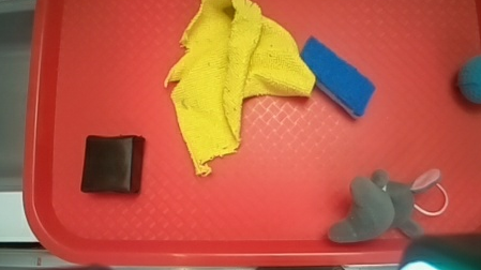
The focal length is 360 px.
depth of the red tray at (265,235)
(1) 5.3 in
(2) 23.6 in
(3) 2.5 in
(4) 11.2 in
4
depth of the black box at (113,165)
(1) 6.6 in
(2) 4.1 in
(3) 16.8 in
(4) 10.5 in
4
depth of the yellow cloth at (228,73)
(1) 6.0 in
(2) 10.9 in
2
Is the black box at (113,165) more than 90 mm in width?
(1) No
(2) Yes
1
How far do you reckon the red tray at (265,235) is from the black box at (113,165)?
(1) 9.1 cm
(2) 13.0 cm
2
